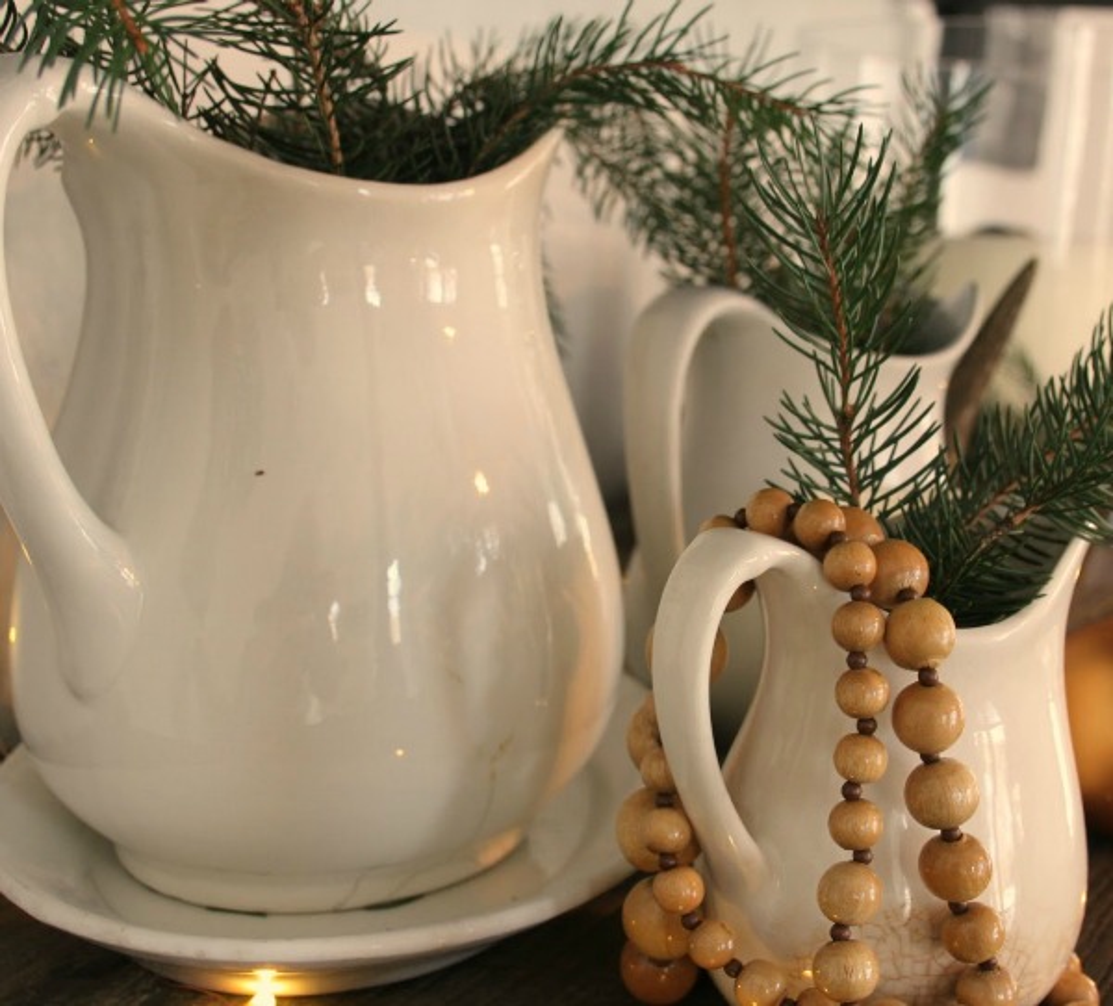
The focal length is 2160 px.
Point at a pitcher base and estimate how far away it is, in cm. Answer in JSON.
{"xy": [314, 884], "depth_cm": 67.6}
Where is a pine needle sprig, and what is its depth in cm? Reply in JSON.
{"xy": [837, 316], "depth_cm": 64.4}
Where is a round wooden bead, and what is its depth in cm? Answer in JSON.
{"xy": [652, 925], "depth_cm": 65.3}
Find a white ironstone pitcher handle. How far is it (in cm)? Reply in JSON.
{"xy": [690, 682], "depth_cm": 61.5}
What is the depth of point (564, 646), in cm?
68.6
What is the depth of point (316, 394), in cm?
64.3
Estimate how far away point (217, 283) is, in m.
0.640
